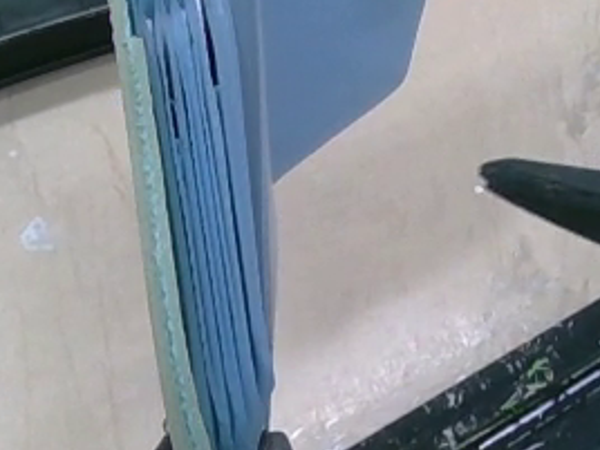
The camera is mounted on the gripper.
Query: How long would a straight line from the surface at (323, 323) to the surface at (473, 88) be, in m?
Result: 0.166 m.
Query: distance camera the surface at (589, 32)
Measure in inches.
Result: 21.8 in.
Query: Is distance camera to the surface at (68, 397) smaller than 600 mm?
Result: Yep.
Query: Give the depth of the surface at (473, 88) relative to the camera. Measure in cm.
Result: 52.3 cm.
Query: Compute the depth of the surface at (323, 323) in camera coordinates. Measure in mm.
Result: 482 mm.
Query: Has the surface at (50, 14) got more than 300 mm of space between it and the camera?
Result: Yep.
